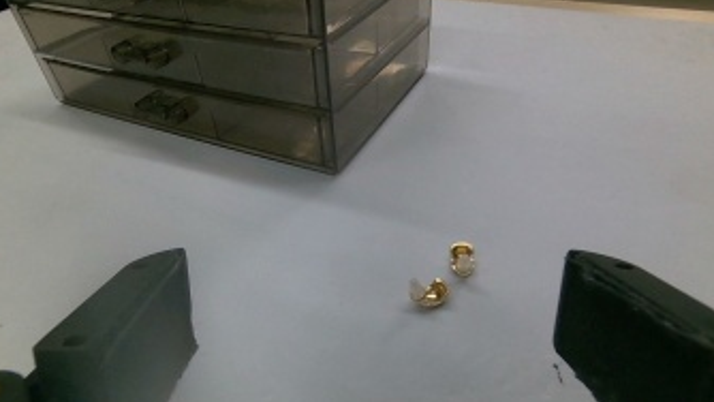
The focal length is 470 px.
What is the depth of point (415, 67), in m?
0.295
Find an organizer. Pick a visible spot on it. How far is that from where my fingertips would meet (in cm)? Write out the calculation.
Where the fingertips would meet: pixel (367, 270), depth: about 11.2 cm
Organizer: pixel (270, 71), depth: about 21.8 cm
Ahead = object depth - fingertip depth = 21.8 - 11.2 = 10.6 cm
Right of the fingertips: about -3.7 cm
Down from the fingertips: about -8.7 cm
Straight-line distance = sqrt(ahead^2 + right^2 + down^2) = sqrt(10.6^2 + (-3.7)^2 + (-8.7)^2) = 14.2 cm
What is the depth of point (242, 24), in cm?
20.9
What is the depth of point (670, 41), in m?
0.315
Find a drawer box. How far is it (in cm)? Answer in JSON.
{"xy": [313, 137], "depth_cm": 23.2}
